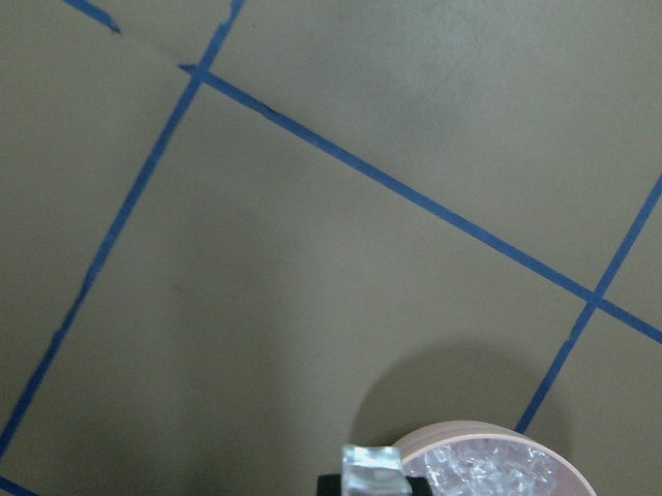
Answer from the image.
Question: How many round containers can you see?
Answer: I can see one round container.

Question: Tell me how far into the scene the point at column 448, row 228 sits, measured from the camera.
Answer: About 16.7 inches.

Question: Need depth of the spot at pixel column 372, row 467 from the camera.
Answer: About 6.1 inches.

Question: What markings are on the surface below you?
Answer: It is marked with straight blue lines that cross each other.

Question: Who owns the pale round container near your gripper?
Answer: I can't tell from the photo.

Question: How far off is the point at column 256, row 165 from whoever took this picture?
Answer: About 16.2 inches.

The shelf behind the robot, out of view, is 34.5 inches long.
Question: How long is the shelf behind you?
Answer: The shelf behind me is 34.5 inches long.

